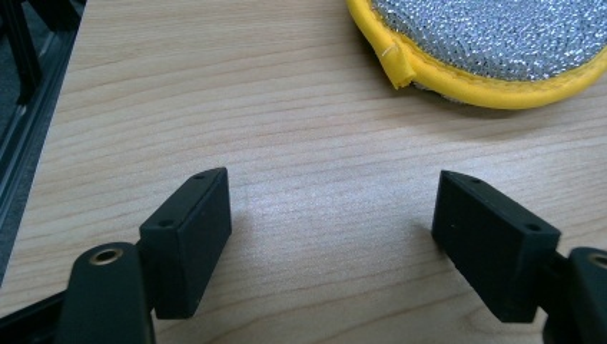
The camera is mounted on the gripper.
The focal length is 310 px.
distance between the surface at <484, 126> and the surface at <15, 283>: 18 cm
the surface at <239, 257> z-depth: 10 cm
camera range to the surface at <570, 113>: 13 cm
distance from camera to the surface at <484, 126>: 13 cm
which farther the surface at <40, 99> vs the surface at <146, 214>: the surface at <40, 99>
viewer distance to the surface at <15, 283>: 10 cm
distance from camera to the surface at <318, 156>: 12 cm
